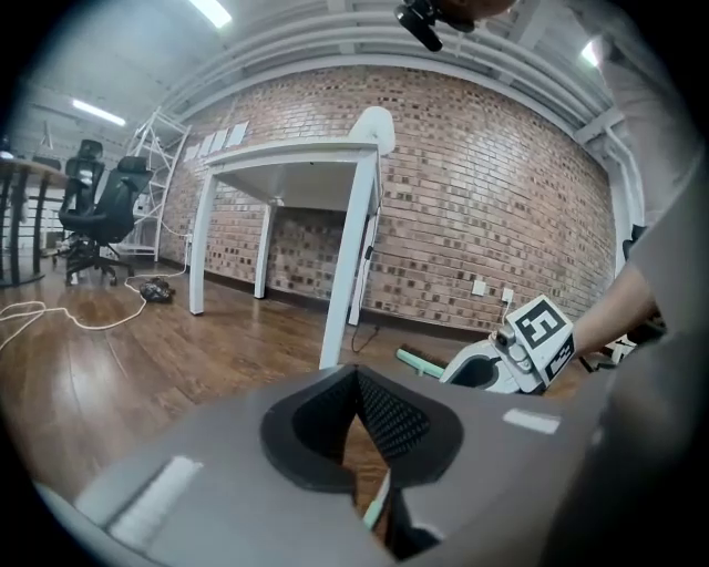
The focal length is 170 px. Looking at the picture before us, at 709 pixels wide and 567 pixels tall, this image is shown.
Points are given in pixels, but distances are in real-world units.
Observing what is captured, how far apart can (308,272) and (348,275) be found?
72.2cm

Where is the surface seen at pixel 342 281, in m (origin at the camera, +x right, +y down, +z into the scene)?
(-0.034, -0.006, 0.479)

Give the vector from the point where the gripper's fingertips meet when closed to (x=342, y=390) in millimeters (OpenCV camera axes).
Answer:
(-15, 11, -19)

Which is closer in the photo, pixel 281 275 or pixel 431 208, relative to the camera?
pixel 431 208

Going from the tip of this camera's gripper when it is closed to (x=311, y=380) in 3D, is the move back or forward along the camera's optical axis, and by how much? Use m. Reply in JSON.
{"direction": "back", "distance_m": 0.024}

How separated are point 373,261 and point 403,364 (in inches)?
25.26

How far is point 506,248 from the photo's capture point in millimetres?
923

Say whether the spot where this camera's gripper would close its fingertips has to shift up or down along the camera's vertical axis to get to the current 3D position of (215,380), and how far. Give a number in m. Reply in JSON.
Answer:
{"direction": "down", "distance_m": 0.216}

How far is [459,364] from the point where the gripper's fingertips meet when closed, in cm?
19.5

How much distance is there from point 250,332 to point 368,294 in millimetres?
712

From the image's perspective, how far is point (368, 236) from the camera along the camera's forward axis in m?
0.96

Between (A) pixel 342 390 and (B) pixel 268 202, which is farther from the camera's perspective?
(B) pixel 268 202

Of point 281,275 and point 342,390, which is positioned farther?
point 281,275

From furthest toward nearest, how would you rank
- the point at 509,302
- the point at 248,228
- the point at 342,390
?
the point at 248,228, the point at 509,302, the point at 342,390

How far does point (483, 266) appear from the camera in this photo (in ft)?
3.15

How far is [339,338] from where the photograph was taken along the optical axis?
19.75 inches

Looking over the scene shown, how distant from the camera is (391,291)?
3.487 ft

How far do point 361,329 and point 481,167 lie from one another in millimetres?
1425

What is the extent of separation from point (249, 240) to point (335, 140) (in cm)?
108.9

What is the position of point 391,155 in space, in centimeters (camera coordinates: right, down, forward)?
(25.6, -89.2, 97.9)

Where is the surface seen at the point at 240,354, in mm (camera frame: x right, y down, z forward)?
(-400, 251, 496)

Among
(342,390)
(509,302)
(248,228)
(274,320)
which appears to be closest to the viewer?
(342,390)

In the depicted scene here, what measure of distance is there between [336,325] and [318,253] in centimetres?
72.4

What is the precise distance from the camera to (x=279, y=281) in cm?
116.7

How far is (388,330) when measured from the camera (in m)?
1.04

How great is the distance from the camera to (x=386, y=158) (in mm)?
987

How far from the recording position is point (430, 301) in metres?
1.03
